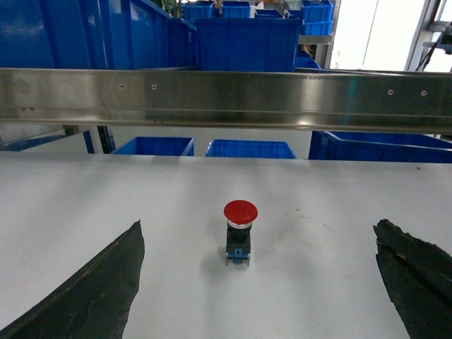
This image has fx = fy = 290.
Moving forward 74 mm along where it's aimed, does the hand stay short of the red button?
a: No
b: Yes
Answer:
b
